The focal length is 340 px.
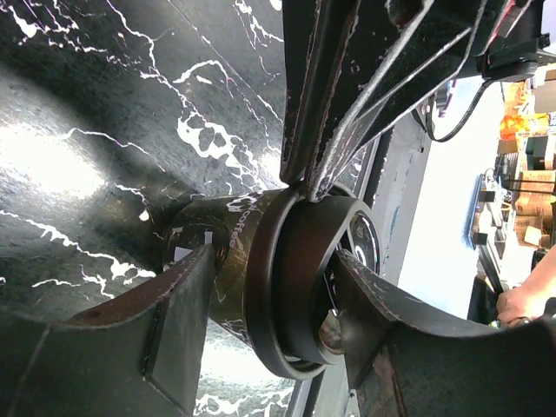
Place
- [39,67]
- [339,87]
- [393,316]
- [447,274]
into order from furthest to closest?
[447,274], [39,67], [339,87], [393,316]

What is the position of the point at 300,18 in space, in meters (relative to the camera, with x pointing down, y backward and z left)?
(-0.058, -0.101, -0.006)

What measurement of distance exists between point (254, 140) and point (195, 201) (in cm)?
7.3

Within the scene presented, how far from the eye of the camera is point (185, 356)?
0.100 m

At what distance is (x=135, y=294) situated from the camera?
0.290 feet

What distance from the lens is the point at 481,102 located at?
0.726m

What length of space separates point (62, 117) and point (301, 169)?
11.3 centimetres

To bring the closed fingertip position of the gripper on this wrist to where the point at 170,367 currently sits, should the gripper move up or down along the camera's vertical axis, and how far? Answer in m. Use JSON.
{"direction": "down", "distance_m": 0.021}

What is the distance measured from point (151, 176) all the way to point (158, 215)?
2.2 cm

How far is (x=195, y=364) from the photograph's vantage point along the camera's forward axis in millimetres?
112

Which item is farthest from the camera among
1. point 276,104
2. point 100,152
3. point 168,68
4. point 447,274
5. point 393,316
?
point 447,274

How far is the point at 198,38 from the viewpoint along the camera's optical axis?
0.205 m

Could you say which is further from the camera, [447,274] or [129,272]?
[447,274]

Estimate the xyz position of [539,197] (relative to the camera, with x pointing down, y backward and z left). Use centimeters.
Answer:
(-13.7, -327.8, -254.3)

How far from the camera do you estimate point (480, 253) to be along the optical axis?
0.821 metres

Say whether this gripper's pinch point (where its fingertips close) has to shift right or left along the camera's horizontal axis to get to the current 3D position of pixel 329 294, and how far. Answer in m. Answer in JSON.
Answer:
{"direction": "right", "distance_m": 0.022}

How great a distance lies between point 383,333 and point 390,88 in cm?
7.3

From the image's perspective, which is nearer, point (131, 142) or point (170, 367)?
point (170, 367)

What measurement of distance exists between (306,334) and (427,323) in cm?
6.1

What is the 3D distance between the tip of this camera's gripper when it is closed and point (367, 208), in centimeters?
4.7

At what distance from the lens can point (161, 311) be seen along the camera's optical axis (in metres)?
0.079

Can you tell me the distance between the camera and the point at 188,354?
4.08 inches

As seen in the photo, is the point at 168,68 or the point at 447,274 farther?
the point at 447,274

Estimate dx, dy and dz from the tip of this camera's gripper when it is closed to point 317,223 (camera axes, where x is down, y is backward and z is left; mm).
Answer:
(-15, 19, -17)

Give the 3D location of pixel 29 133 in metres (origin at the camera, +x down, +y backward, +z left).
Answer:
(-0.034, -0.145, 0.109)

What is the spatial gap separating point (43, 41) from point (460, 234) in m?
0.714

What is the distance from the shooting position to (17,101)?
0.466ft
